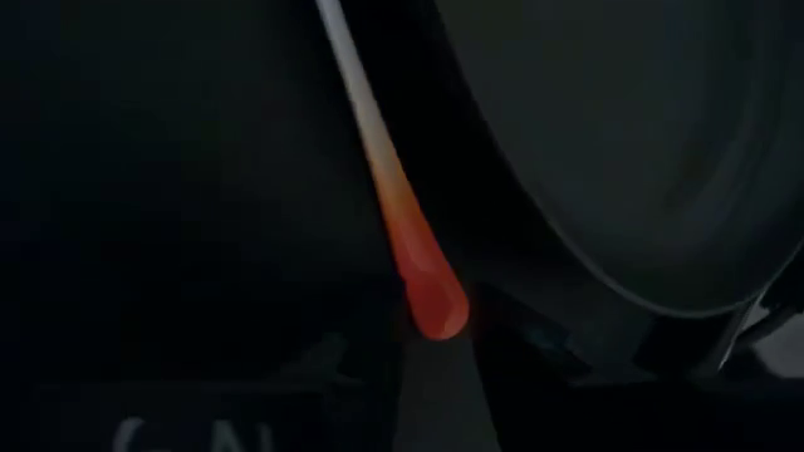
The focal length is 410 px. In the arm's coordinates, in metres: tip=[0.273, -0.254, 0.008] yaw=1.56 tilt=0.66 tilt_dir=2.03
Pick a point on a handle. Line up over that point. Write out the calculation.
Handle: at (427, 291)
Spot straight below the gripper: (442, 301)
Error right in the picture: about -0.004 m
Error up in the picture: about 0.003 m
Picture right, in the arm's axes = (cos(yaw), sin(yaw)) = (cos(1.56), sin(1.56)) = (0.011, 1.000)
Picture up, in the arm's axes = (-sin(yaw), cos(yaw)) = (-1.000, 0.011)
Move = error right * picture right + error up * picture up = -0.004 * (0.011, 1.000) + 0.003 * (-1.000, 0.011) = (-0.003, -0.004) m
Goal = tip + move = (0.273, -0.254) + (-0.003, -0.004) = (0.270, -0.258) m
Length of the move = sqrt((-0.003)^2 + (-0.004)^2) = 0.005 m
Lined up to begin with (within 0.02 m)? 0.005 < 0.02, so yes
